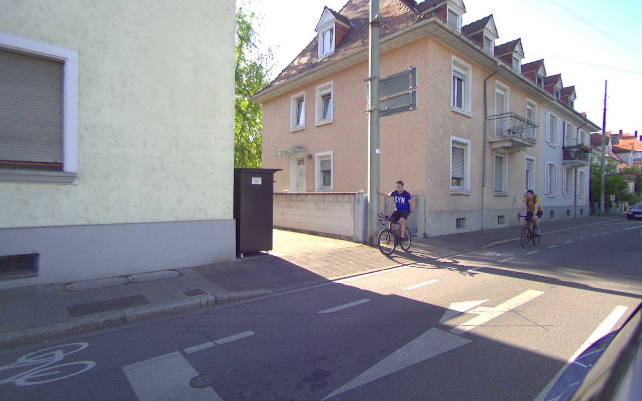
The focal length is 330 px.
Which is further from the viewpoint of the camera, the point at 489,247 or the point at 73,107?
the point at 489,247

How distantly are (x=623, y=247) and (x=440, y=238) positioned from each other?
18.2 ft

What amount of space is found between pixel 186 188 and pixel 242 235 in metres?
1.58

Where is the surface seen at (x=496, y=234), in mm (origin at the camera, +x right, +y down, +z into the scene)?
(6901, 1410, 12772)

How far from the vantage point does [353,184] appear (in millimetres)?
14937

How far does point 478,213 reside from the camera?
1468 centimetres

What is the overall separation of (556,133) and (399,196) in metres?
19.5

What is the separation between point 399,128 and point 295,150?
22.3 feet

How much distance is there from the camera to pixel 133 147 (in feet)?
19.6

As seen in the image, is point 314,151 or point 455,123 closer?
point 455,123

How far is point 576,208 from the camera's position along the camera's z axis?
25.2 meters

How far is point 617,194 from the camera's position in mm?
36883

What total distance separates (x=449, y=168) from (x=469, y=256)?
17.1 feet

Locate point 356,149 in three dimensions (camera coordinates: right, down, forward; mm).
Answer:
(1781, -2008, 14739)

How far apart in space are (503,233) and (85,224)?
13.8 meters

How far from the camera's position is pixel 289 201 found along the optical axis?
12.8 metres

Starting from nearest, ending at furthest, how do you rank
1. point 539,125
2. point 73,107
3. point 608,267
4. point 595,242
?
point 73,107
point 608,267
point 595,242
point 539,125

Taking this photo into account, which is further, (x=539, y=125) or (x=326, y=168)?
(x=539, y=125)

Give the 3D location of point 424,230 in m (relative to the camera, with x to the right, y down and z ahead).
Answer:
(3.90, 1.16, 12.01)

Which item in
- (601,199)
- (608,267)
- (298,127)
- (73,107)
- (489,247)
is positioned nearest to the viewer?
(73,107)

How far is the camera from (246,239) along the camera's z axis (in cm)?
745

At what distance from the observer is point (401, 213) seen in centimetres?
920

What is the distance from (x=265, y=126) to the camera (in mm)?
20730
